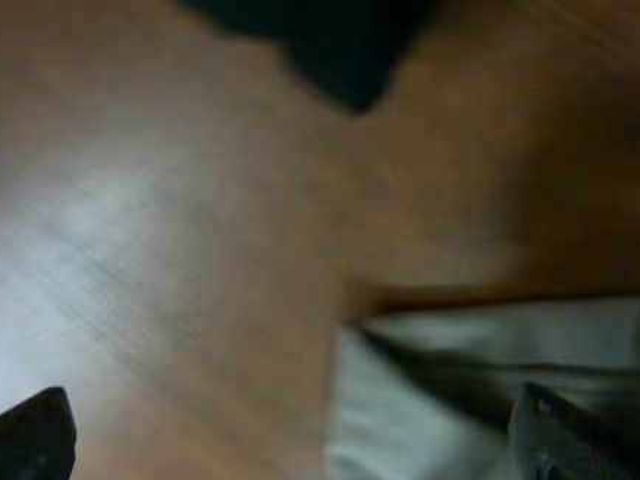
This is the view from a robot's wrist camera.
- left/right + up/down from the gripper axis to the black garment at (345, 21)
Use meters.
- 0.012 meters to the right and 0.070 meters up
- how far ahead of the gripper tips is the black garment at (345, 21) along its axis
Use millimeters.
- around 49 millimeters
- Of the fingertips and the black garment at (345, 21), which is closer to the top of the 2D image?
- the black garment at (345, 21)
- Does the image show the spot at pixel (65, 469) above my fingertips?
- no
